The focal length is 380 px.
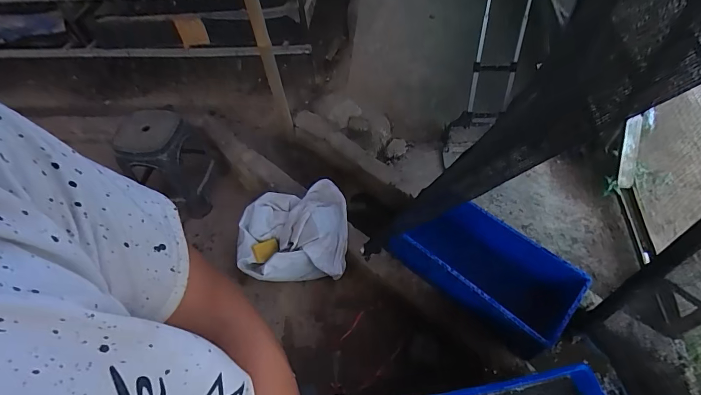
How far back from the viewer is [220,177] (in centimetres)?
194.4

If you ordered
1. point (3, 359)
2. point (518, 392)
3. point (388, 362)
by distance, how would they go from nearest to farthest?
point (3, 359), point (518, 392), point (388, 362)

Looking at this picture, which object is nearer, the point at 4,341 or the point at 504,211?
the point at 4,341

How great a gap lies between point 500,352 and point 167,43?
2.29 metres

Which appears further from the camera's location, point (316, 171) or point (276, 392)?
point (316, 171)

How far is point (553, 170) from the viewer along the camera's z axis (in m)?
2.03

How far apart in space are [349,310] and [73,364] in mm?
1508

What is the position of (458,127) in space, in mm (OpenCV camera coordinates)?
(583, -375, 2019)

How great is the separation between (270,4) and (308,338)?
1655mm

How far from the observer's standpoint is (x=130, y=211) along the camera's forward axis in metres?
0.26

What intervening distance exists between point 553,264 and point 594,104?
87.9 centimetres

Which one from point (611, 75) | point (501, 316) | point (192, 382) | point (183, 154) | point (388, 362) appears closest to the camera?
point (192, 382)

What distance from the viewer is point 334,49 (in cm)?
242.3

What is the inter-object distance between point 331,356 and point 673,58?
193.2 centimetres

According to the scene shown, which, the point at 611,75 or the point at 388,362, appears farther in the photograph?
the point at 611,75

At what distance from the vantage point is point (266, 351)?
14.08 inches

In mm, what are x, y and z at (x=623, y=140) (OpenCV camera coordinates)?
(1319, -273, 1811)

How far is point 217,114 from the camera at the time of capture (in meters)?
2.34

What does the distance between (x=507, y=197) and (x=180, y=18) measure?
78.07 inches

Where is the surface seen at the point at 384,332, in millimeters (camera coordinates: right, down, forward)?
(141, 556, 1551)

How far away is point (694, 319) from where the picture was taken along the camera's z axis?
1329mm

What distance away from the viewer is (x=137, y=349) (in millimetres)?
216

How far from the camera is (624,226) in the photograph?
5.996 ft
